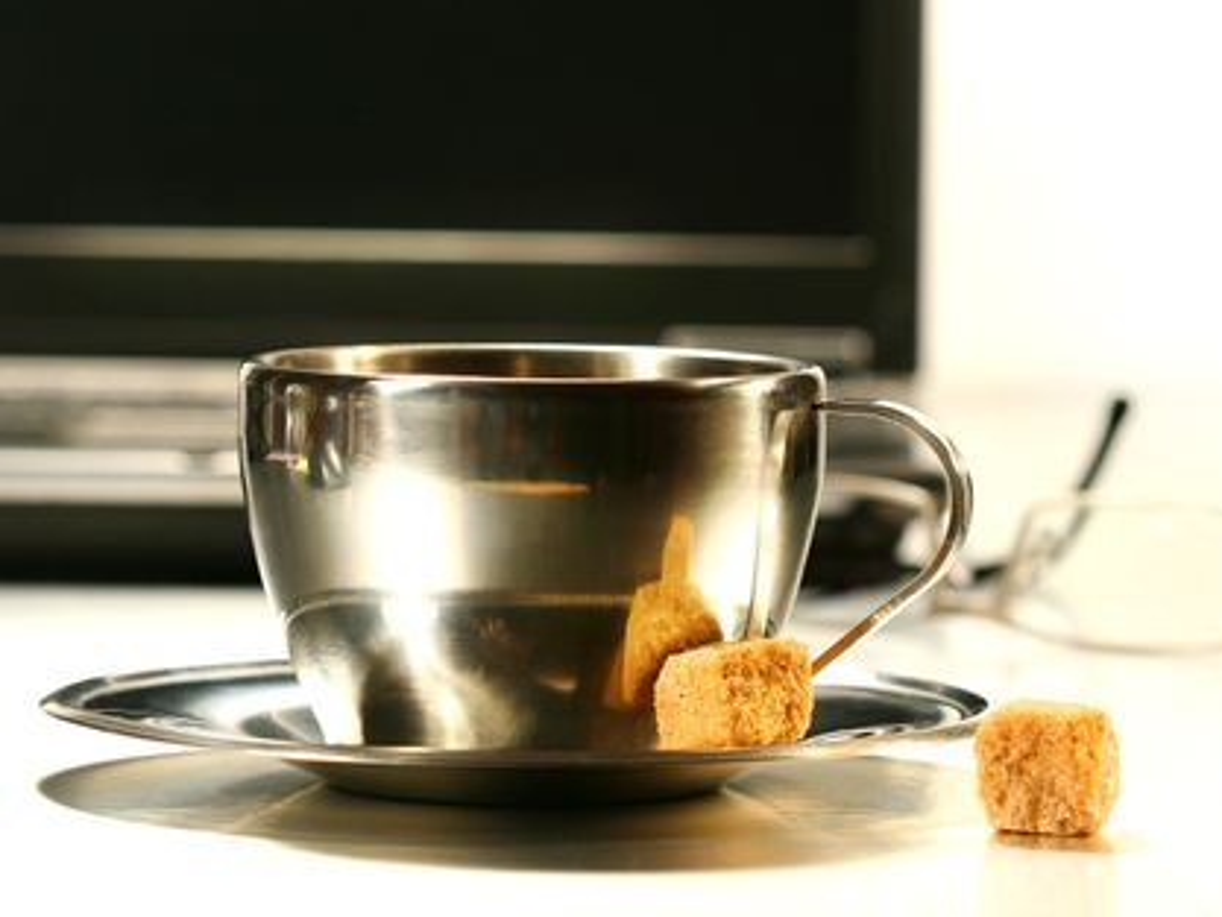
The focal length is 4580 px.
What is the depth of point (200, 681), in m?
0.70
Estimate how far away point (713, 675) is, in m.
0.62
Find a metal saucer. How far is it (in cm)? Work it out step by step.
Position in the image: (490, 777)
Edges: (42, 707), (965, 733)
Size in the image = √((965 − 42)² + (733 − 707)²) = 923 px
Physical size ≈ 13.5 cm
Distance = focal length × physical size / size in the image = 4580 × 13.5 / 923 = 67.0 cm
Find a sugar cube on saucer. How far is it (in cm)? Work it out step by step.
Position in the image: (734, 695)
Edges: (657, 710), (810, 681)
Size in the image = √((810 − 657)² + (710 − 681)²) = 156 px
Physical size ≈ 2.1 cm
Distance = focal length × physical size / size in the image = 4580 × 2.1 / 156 = 61.7 cm
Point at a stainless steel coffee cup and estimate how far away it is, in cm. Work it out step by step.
Position in the image: (534, 528)
Edges: (259, 552), (968, 487)
Size in the image = √((968 − 259)² + (552 − 487)²) = 712 px
Physical size ≈ 9.9 cm
Distance = focal length × physical size / size in the image = 4580 × 9.9 / 712 = 63.7 cm
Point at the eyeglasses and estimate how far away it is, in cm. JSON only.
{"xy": [1164, 569], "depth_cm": 90.2}
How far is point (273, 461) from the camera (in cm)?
64.5
